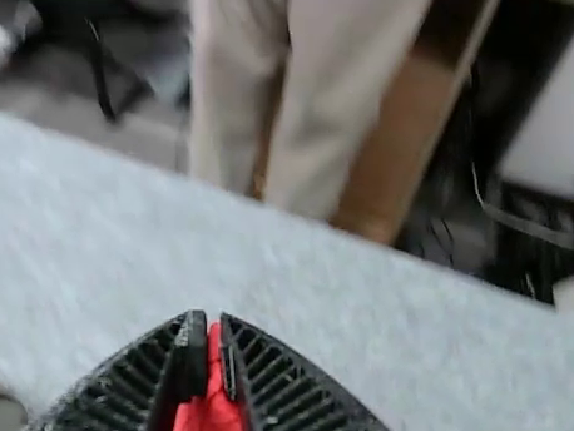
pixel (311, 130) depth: 80 cm
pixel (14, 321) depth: 49 cm
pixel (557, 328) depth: 57 cm
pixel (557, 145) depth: 144 cm
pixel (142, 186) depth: 66 cm
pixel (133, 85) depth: 226 cm
